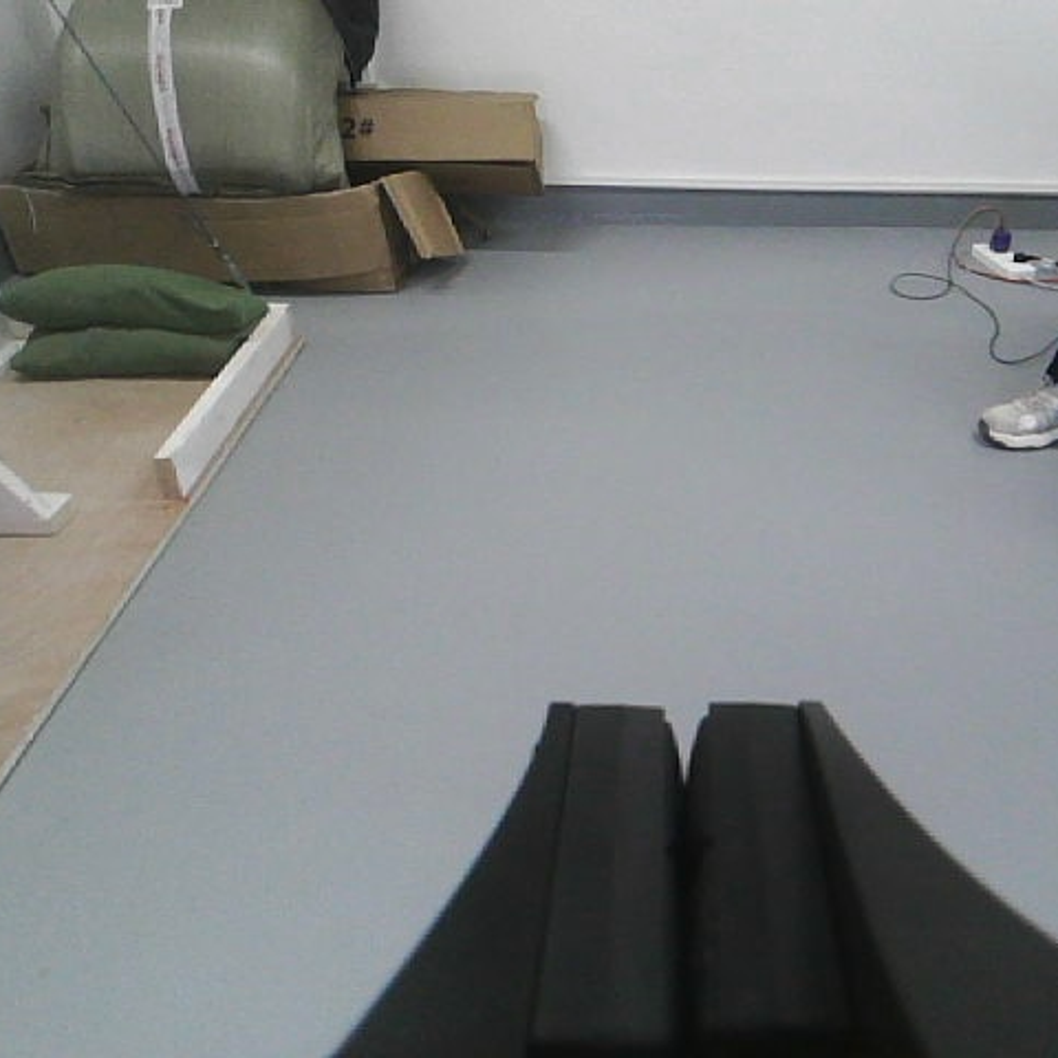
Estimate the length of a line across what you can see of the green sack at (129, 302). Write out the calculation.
Real size ≈ 12.2 cm
Edge pixels: (129, 327), (131, 265)
Size in the image = sqrt((131 - 129)^2 + (327 - 265)^2) = 62 px
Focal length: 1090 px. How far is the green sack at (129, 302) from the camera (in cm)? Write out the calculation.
Depth = focal length * real size / size in the image = 1090 * 12.2 / 62 = 214.5 cm
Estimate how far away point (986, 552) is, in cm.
178.2
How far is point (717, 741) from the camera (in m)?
0.130
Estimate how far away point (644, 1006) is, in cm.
9.0
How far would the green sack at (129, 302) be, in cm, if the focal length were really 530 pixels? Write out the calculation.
Depth = focal length * real size / size in the image = 530 * 12.2 / 62 = 104.3 cm
